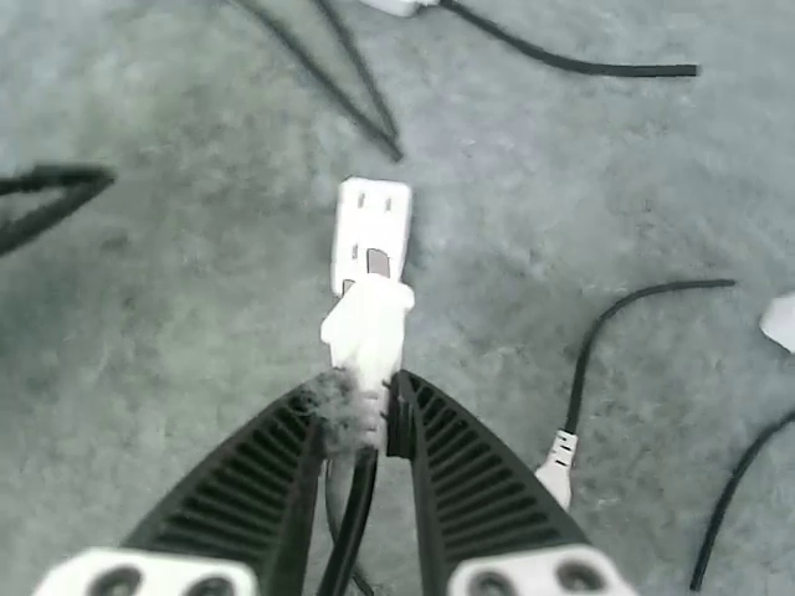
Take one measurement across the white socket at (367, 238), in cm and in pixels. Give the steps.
Actual size ≈ 3.1 cm
Opposite edges: (334, 235), (407, 243)
Apparent size = √((407 − 334)² + (243 − 235)²) = 73 px
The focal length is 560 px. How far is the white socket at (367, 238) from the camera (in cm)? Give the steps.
Distance from the camera = focal length × actual size ÷ apparent size = 560 × 3.1 ÷ 73 = 23.8 cm
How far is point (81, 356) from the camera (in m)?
0.239
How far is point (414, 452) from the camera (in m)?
0.111
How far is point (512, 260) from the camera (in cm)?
26.7
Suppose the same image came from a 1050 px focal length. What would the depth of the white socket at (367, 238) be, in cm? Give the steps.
Distance from the camera = focal length × actual size ÷ apparent size = 1050 × 3.1 ÷ 73 = 44.6 cm
